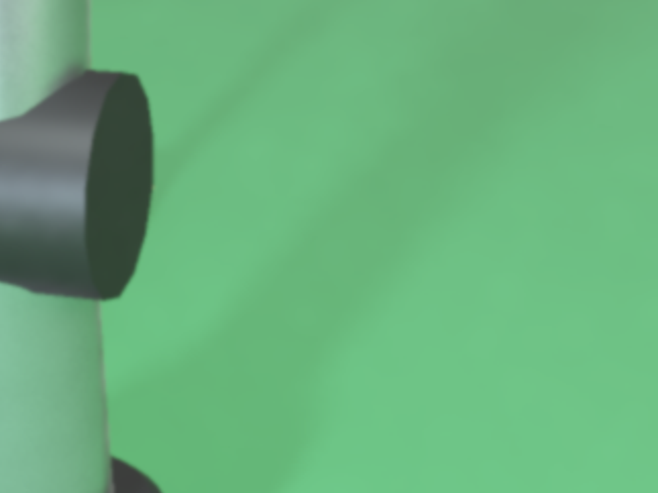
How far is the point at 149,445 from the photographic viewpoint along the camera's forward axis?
0.562m

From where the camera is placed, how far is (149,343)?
617mm

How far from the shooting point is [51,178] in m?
0.396

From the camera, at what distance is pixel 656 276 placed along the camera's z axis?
66.1cm

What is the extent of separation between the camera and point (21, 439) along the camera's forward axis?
437 mm

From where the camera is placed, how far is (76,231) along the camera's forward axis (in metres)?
0.397

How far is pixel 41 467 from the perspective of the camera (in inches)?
17.39
